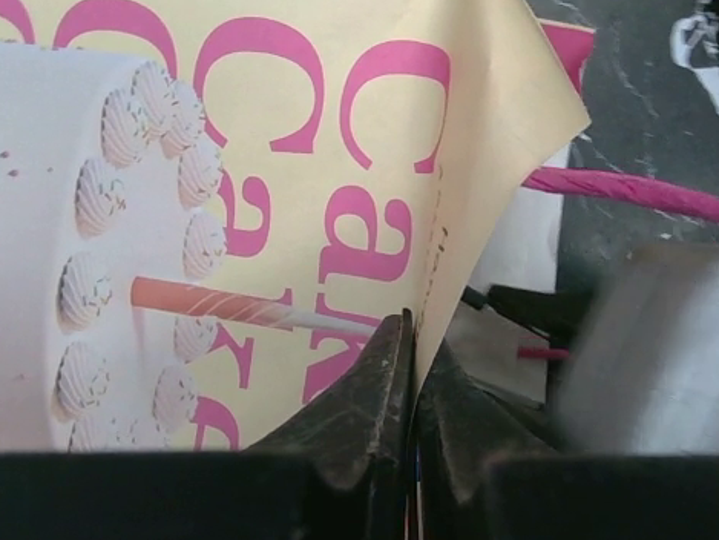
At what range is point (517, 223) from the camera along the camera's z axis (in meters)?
0.27

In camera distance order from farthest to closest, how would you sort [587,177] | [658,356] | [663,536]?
[587,177] → [658,356] → [663,536]

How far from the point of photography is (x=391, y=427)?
89 mm

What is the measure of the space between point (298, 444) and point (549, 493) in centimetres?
5.2

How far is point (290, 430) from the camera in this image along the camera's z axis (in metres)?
0.09

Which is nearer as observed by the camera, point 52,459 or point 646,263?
point 52,459

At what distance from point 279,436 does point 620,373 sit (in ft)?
0.15

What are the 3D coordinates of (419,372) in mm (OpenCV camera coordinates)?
(10, 17, 110)

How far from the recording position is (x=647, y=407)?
8.1cm

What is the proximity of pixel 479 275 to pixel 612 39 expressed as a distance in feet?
0.37

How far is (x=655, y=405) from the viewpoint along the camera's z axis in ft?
0.27

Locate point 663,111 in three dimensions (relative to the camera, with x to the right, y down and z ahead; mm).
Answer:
(127, -66, 263)

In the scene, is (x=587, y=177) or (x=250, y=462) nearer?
(x=250, y=462)

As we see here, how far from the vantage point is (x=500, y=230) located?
0.894 feet

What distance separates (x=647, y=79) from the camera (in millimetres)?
262

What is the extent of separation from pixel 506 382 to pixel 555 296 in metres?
0.08

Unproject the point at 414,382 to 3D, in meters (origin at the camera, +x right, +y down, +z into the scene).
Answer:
(0.009, 0.018, 0.107)

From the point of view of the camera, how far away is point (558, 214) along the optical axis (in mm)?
270

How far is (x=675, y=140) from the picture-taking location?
0.26 m

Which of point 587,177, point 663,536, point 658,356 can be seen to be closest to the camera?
point 663,536

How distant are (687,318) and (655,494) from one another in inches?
2.15

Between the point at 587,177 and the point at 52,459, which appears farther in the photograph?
the point at 587,177

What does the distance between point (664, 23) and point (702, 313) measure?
8.86 inches
